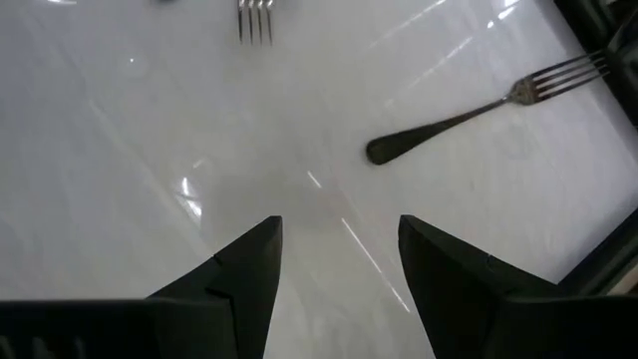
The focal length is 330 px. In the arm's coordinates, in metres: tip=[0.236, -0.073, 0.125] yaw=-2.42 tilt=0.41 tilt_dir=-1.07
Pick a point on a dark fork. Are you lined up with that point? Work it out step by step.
Dark fork: pixel (568, 75)
Going straight down, the gripper lands at: (314, 209)
Gap right in the image ≈ 0.219 m
Gap up in the image ≈ 0.114 m
Image right, in the arm's axes = (cos(yaw), sin(yaw)) = (cos(-2.42), sin(-2.42)) = (-0.751, -0.661)
Image up, in the arm's axes = (-sin(yaw), cos(yaw)) = (0.661, -0.751)
Move = gap right × image right + gap up × image up = 0.219 × (-0.751, -0.661) + 0.114 × (0.661, -0.751) = (-0.089, -0.230) m
New position = tip + move = (0.236, -0.073) + (-0.089, -0.230) = (0.147, -0.303) m
Length of the move = √((-0.089)² + (-0.230)²) = 0.247 m
Lined up (within 0.02 m)? 0.247 ≥ 0.02, so no
